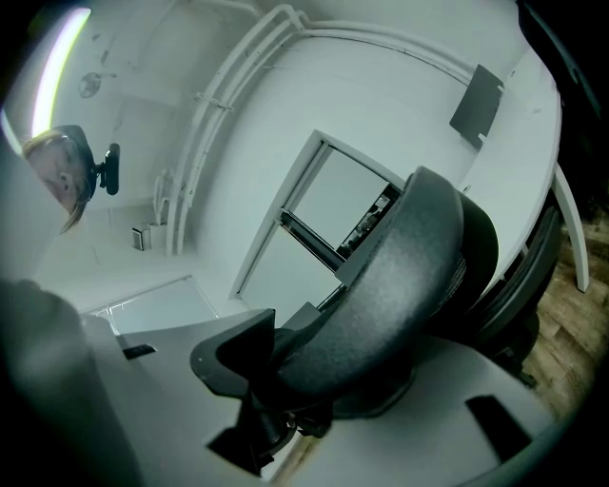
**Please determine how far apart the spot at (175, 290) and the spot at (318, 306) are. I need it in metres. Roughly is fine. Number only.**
1.8

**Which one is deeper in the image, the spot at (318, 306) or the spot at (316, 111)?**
spot at (318, 306)

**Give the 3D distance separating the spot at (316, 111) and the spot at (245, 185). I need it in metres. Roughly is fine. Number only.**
0.9

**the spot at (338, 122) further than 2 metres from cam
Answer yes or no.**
no

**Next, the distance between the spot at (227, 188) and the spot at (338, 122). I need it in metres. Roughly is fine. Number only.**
1.2

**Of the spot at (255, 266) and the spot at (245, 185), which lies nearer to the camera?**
spot at (245, 185)

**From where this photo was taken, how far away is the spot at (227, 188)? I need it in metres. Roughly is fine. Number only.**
1.4

